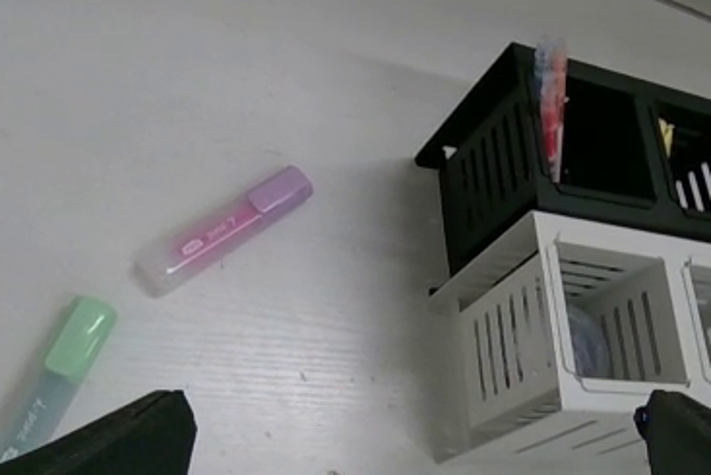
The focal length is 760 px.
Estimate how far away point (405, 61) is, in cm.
56.0
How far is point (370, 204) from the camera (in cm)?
50.1
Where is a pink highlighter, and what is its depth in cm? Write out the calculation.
Position in the image: (202, 243)
Edges: (142, 278), (307, 180)
Span in the image = √((307 - 142)² + (278 - 180)²) = 192 px
True span ≈ 11.4 cm
Depth = focal length · true span / span in the image = 760 · 11.4 / 192 = 45.1 cm
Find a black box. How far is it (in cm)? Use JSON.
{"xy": [702, 194], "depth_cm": 52.6}
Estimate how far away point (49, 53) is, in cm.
43.2
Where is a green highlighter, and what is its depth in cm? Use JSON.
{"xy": [82, 336], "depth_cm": 37.3}
